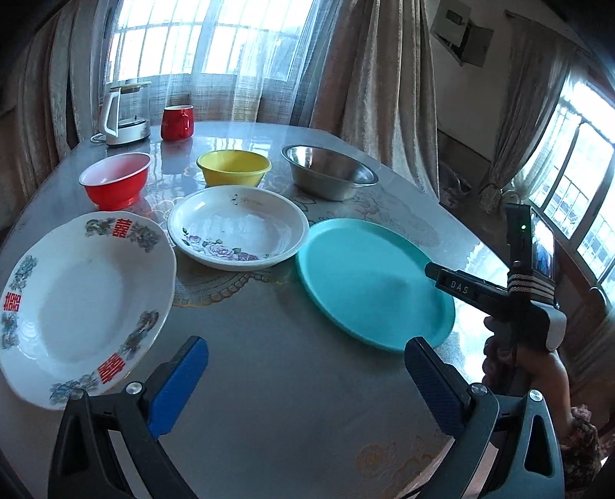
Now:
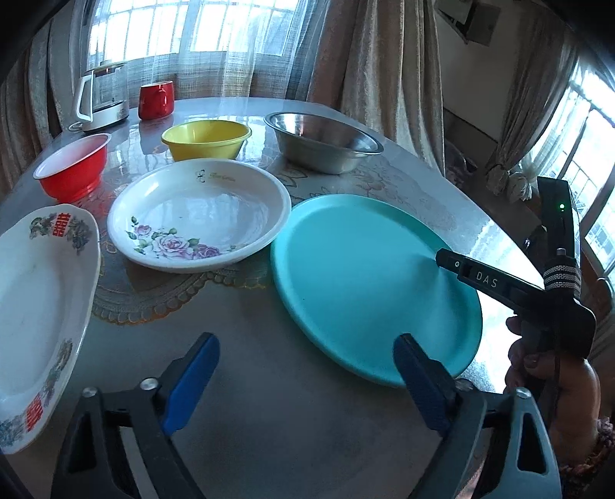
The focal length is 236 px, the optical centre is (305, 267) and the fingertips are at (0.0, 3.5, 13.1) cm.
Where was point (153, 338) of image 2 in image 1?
[211, 317]
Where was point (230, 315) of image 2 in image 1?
[269, 301]
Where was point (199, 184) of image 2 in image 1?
[233, 205]
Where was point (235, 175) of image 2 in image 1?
[262, 201]
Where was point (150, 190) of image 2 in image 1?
[196, 208]
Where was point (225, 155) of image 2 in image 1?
[251, 183]
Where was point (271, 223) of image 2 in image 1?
[295, 240]
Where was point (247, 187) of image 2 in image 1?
[273, 211]
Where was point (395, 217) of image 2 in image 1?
[387, 237]
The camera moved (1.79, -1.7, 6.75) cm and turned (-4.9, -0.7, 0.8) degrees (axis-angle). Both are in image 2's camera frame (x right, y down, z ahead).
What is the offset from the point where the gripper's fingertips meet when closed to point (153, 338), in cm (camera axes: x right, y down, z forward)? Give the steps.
Match in image 1: (211, 317)
Lens distortion: too large to triangulate
Depth ≈ 11.5 cm
Right of the camera ≈ -9.0 cm
Down from the camera ≈ 4.2 cm
Offset = (right, down, depth) - fingertips = (-9.0, 4.2, 11.5) - (0.0, 3.5, 13.1) = (-9.0, 0.7, -1.6) cm
Between the fingers? no
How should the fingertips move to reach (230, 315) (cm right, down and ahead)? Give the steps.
Match in image 1: (269, 301)
Lens distortion: small
Corrected for the turn = (269, 301) rotated by (4.9, 0.7, -0.8) degrees = (273, 281)
Parallax in x = 273 - 230 = 43 px
Pixels from centre = 273 - 305 = -32 px
Depth = (focal length * move right - pixels from centre * move ahead) / parallax = (236 * 1.79 - (-32) * 6.75) / 43 = (422.44 - (-216)) / 43 = 638.44 / 43 = 14.8 cm
Right of the camera ≈ -4.9 cm
Down from the camera ≈ 3.1 cm
Offset = (right, down, depth) - fingertips = (-4.9, 3.1, 14.8) - (0.0, 3.5, 13.1) = (-4.9, -0.4, 1.7) cm
Between the fingers? no
